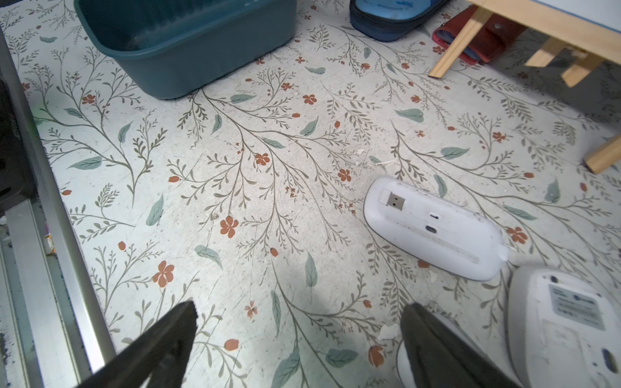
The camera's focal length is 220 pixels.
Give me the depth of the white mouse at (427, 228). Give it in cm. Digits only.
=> 17.6
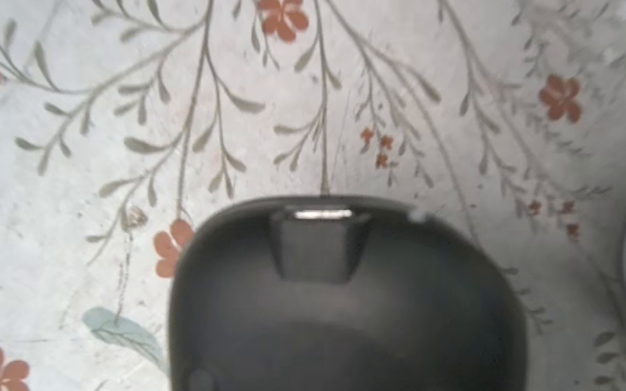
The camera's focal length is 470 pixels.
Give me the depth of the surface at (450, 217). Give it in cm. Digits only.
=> 13.8
